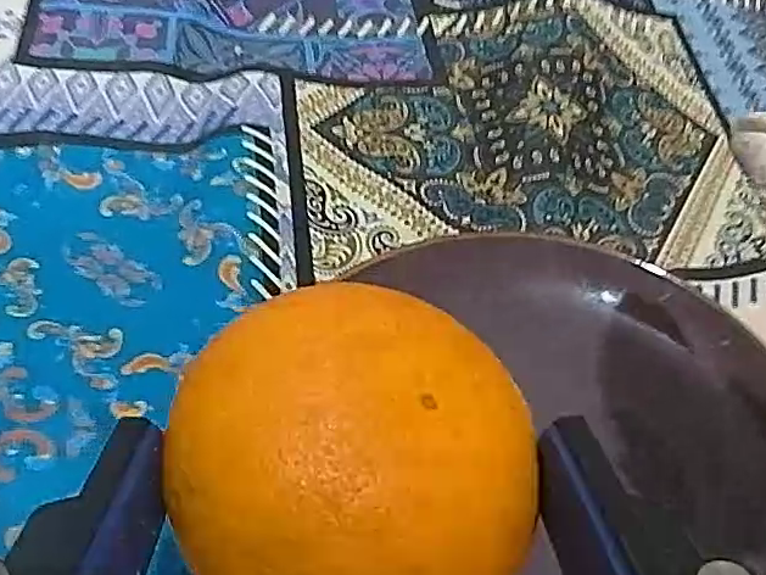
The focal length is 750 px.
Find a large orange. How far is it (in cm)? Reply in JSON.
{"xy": [351, 446], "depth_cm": 9.8}
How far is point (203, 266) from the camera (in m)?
0.247
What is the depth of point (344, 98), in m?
0.333
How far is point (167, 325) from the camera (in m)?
0.230
